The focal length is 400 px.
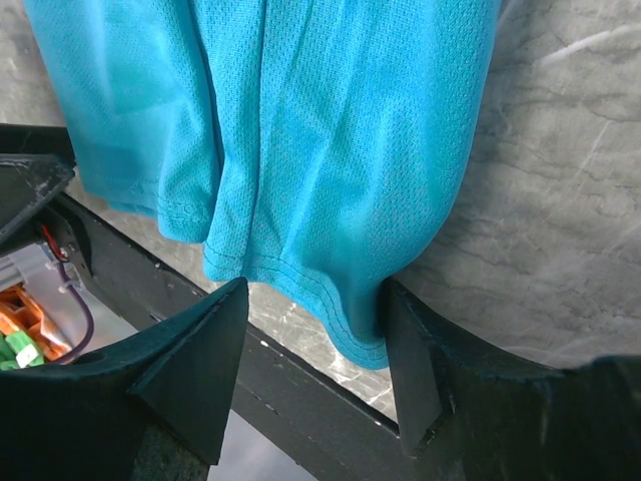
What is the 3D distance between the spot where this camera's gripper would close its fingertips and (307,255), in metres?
0.01

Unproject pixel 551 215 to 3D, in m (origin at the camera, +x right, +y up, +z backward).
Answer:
(0.058, 0.006, -0.102)

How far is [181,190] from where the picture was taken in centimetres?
16.8

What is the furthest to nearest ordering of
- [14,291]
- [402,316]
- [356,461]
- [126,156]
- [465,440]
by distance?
[14,291]
[356,461]
[126,156]
[402,316]
[465,440]

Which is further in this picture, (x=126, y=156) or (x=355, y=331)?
(x=126, y=156)

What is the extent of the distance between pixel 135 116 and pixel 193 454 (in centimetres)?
15.5

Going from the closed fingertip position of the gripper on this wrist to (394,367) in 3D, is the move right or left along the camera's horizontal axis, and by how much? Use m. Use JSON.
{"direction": "right", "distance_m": 0.026}

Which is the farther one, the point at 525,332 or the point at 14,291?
the point at 14,291

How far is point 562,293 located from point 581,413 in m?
0.08

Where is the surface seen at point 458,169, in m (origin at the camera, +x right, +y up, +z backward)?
(0.034, 0.018, -0.103)

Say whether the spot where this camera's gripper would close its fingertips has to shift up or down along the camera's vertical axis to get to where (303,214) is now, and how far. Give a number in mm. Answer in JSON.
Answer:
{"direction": "up", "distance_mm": 27}

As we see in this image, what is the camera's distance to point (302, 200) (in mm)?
141

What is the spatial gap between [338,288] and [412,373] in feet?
0.18

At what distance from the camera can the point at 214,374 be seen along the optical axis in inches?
4.13

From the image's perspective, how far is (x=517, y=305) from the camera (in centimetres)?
12.1

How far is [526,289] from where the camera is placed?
116mm

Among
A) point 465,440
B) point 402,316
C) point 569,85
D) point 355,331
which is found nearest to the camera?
point 465,440

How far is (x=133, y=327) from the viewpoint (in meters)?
0.39

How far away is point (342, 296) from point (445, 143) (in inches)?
2.74

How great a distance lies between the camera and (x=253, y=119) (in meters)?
0.13

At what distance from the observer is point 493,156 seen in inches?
4.08

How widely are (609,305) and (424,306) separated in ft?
0.16

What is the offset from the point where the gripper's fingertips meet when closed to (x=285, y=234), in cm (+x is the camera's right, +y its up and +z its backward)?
(-1.1, 2.0, -0.6)

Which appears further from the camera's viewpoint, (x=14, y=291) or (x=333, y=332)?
(x=14, y=291)

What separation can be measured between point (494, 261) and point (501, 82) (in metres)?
0.05

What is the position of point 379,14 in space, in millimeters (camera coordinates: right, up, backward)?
(13, 57, -99)

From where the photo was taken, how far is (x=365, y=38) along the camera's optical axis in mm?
104
